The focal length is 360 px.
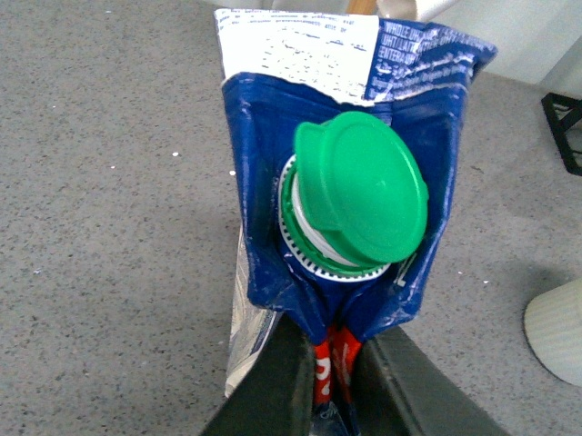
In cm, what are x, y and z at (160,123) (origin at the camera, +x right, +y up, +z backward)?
(-12.0, 9.3, -33.3)

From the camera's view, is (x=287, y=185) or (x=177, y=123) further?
(x=177, y=123)

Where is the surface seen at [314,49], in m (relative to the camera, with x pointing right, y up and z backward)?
(0.005, 0.040, -0.083)

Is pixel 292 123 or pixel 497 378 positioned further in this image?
pixel 497 378

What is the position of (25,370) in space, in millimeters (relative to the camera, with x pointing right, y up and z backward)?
(-159, -87, -215)

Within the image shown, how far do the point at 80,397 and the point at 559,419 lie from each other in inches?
13.06

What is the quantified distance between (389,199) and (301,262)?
0.069 ft

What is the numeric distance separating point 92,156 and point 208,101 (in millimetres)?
122

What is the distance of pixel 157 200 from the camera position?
0.291m

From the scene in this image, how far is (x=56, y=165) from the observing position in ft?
0.947

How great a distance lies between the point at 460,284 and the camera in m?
0.310

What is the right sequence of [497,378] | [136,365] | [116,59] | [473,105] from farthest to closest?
[473,105], [116,59], [497,378], [136,365]

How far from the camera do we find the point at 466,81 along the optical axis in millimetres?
77

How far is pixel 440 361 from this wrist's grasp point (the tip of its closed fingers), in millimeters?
215

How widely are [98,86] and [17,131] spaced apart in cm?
8.2

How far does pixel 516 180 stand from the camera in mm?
398

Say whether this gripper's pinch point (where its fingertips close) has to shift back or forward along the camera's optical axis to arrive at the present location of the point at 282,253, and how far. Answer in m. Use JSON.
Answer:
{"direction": "back", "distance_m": 0.026}

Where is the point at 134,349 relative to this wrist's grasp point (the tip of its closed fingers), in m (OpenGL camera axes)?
(-0.111, -0.062, -0.130)

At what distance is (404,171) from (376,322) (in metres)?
0.031

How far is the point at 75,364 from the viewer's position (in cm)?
22.1

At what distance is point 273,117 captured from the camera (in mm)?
78

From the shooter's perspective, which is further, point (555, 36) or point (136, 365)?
point (555, 36)

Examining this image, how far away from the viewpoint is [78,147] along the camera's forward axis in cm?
30.2

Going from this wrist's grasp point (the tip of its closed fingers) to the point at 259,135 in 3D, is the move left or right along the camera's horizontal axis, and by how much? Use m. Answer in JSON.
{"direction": "left", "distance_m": 0.017}

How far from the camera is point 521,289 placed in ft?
1.057

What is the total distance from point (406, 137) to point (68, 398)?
0.238 m

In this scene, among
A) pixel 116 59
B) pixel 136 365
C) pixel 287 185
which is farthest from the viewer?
pixel 116 59
